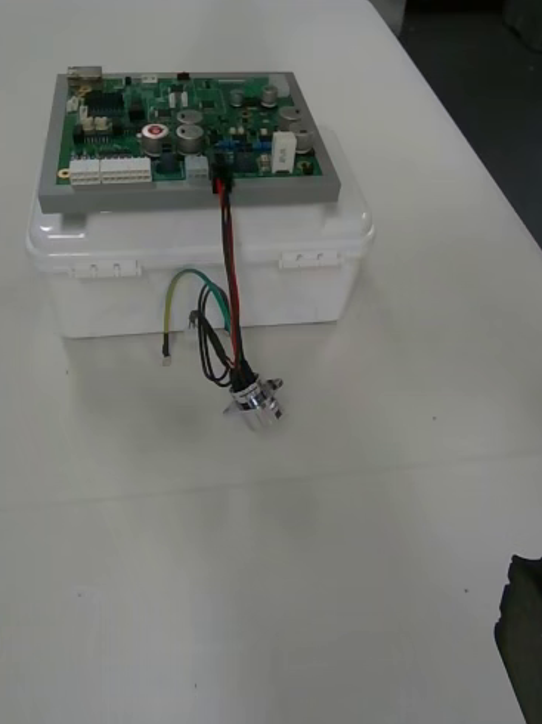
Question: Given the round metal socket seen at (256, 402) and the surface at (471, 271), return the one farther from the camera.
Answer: the surface at (471, 271)

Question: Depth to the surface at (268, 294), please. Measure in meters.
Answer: approx. 0.452 m

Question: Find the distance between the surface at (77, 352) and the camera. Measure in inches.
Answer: approx. 18.2 in

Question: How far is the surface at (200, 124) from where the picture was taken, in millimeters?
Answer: approx. 385 mm

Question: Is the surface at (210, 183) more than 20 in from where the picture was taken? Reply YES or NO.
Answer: NO

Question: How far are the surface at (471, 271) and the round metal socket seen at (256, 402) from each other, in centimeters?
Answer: approx. 29.3 cm

